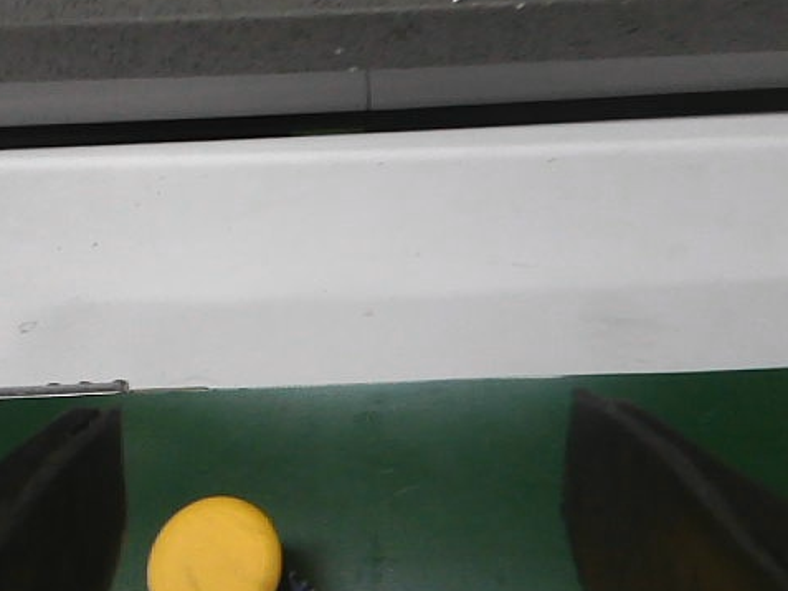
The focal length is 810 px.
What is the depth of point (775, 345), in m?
0.384
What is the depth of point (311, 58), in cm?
41.9
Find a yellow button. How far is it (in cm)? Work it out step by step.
Position in the image: (213, 573)
Edges: (147, 567), (281, 567)
Apparent span = 281 − 147 = 134 px
Actual span ≈ 3.9 cm
Distance = focal length × actual span / apparent span = 810 × 3.9 / 134 = 23.6 cm
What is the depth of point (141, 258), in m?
0.440
